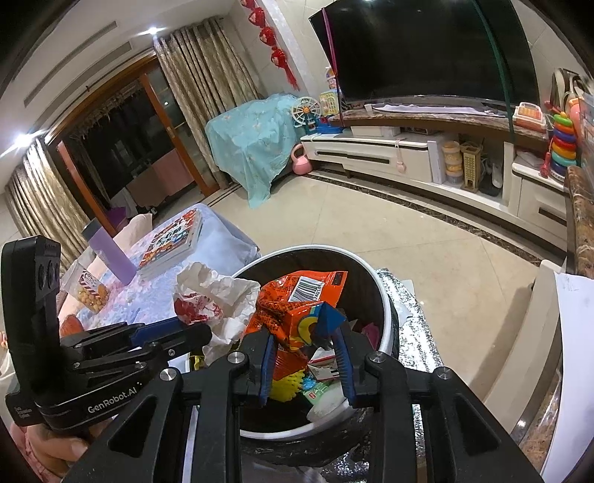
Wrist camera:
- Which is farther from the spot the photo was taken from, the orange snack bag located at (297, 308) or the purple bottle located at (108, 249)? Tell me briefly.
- Farther: the purple bottle
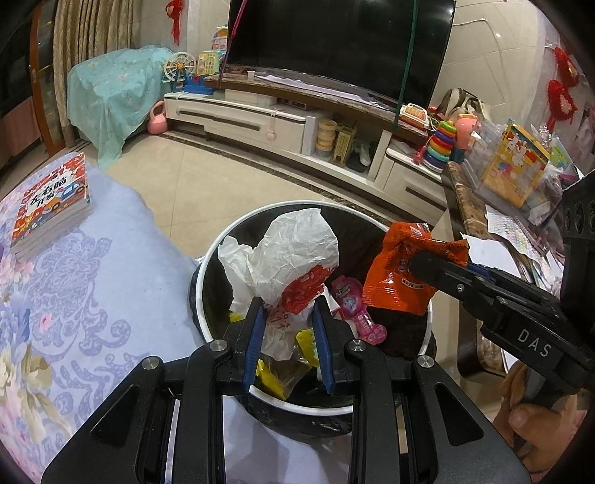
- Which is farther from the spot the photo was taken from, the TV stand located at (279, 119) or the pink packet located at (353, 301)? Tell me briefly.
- Farther: the TV stand
